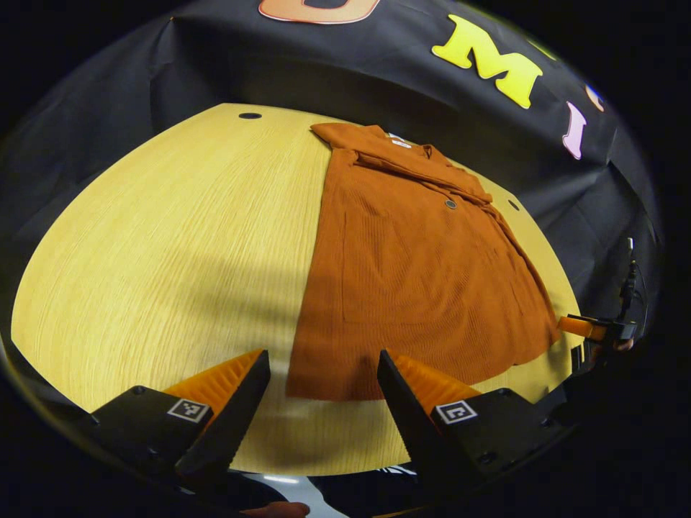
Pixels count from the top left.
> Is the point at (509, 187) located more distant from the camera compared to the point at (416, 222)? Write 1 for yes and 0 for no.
1
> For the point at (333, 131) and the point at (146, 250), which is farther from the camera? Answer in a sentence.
That's the point at (333, 131).
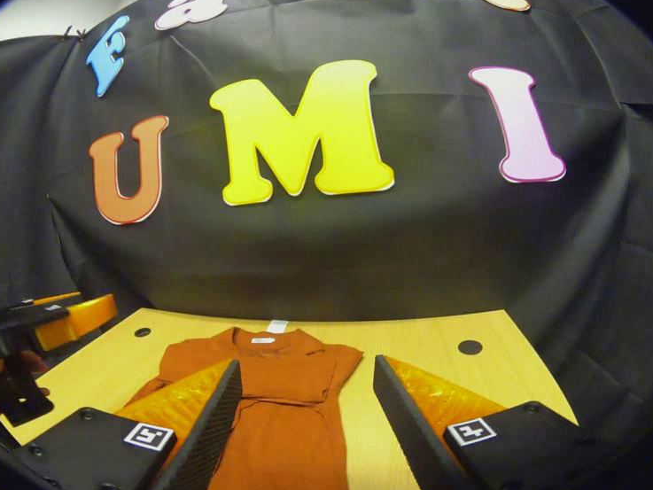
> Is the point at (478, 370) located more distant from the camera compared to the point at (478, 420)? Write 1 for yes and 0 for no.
1
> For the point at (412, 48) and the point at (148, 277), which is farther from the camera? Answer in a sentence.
That's the point at (148, 277).
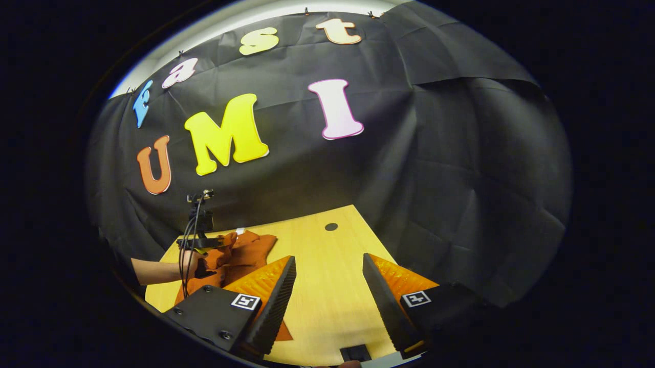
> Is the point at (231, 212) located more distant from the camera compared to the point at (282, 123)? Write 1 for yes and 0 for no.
1
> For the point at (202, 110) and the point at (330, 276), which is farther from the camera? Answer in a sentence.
That's the point at (202, 110).
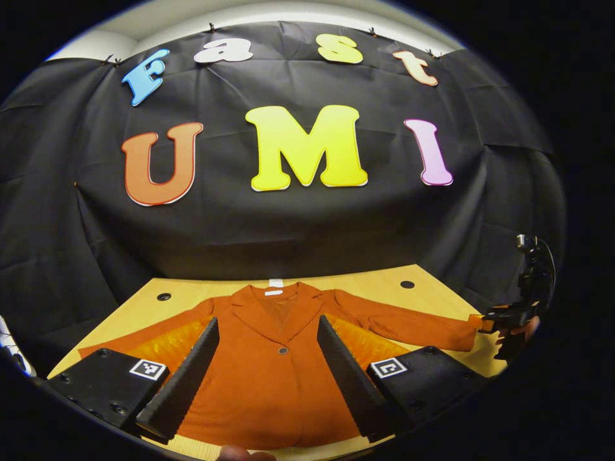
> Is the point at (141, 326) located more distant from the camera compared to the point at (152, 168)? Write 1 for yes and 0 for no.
0
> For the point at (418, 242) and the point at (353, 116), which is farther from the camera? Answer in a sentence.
That's the point at (418, 242).
